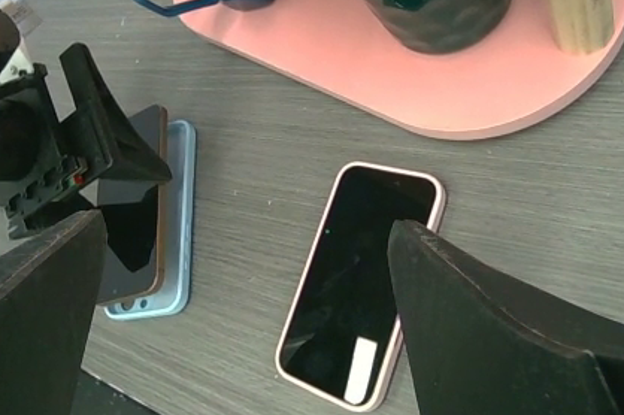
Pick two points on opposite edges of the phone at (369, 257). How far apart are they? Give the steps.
Actual size ≈ 14.9 cm
Edges: (322, 396), (400, 170)
Apparent size = sqrt((400 - 322)^2 + (396 - 170)^2) = 239 px
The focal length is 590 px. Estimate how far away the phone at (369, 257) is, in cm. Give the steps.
Distance = focal length * actual size / apparent size = 590 * 14.9 / 239 = 36.8 cm
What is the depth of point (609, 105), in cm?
33.2
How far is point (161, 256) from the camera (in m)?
0.446
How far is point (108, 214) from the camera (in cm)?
47.0
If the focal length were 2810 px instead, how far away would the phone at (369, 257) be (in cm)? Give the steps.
Distance = focal length * actual size / apparent size = 2810 * 14.9 / 239 = 175.2 cm
